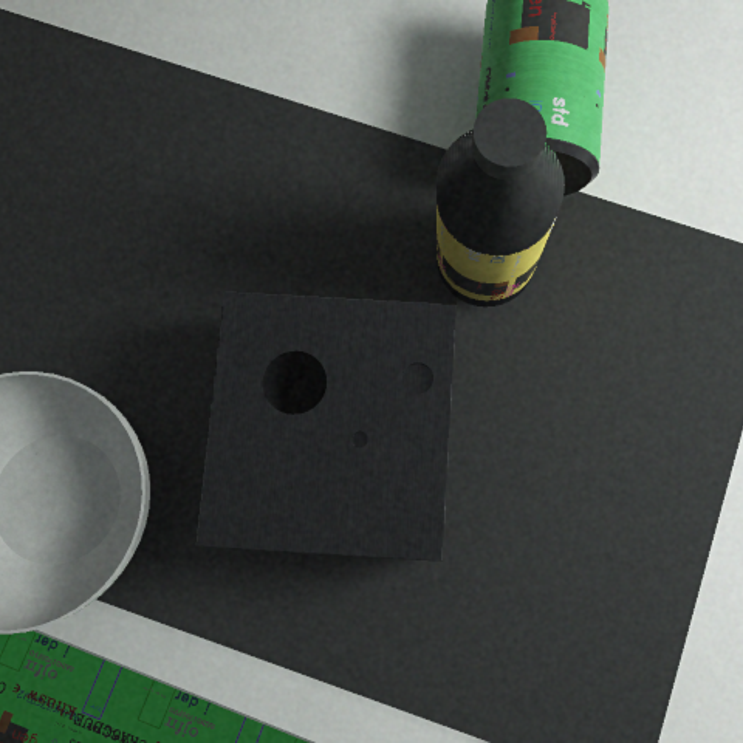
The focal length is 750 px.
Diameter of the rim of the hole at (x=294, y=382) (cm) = 3 centimetres
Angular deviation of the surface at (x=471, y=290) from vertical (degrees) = 0 deg
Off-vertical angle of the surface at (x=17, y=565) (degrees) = 54 deg
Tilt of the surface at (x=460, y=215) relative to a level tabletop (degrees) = 63 deg
